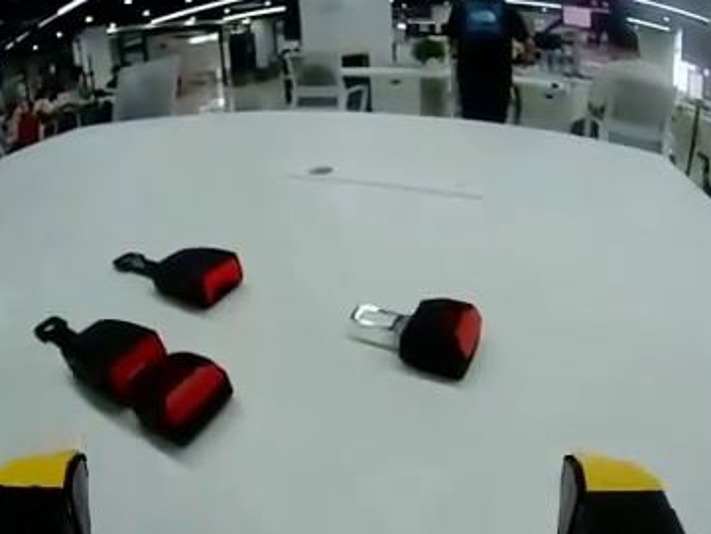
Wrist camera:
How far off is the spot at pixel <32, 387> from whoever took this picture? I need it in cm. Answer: 22.8 centimetres
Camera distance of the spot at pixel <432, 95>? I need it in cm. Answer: 307.3 centimetres
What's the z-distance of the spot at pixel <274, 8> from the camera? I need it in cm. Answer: 521.2 centimetres
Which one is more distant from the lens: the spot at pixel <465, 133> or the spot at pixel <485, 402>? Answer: the spot at pixel <465, 133>
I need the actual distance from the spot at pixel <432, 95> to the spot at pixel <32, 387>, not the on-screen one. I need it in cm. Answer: 330.1 centimetres
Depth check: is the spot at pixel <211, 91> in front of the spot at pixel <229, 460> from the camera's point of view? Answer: no
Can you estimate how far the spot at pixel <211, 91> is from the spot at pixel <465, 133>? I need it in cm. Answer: 544.9 centimetres
